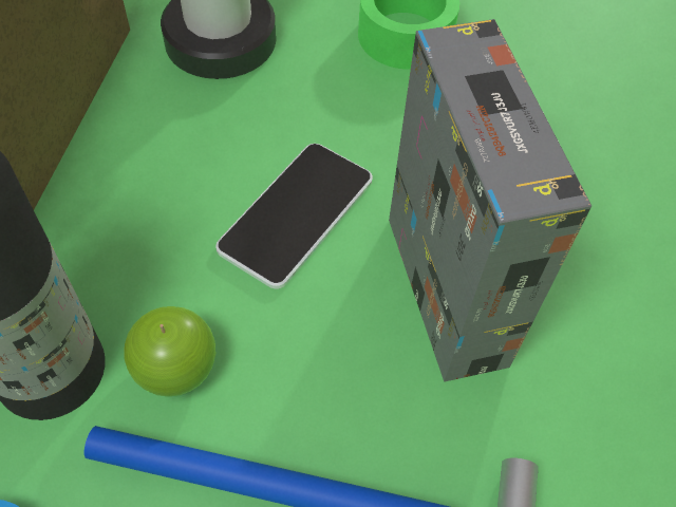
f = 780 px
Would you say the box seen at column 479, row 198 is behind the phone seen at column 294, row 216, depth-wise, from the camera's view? No.
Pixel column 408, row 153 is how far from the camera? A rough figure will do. 61 centimeters.
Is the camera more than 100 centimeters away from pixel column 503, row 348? No.
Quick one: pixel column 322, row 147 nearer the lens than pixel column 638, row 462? No.
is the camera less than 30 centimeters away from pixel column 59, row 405 No.
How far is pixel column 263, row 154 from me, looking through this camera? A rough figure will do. 76 centimeters.
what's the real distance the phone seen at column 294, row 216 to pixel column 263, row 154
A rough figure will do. 9 centimeters.
